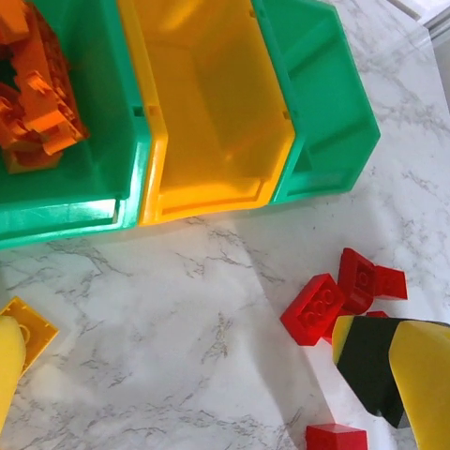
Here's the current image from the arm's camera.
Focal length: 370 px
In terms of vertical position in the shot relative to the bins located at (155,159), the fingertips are further down.
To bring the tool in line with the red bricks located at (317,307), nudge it right.
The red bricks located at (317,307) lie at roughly 33.0 cm from the camera.
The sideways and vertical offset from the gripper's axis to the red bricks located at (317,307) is 9.9 cm to the right and 15.6 cm down.
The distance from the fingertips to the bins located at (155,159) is 14.2 cm.
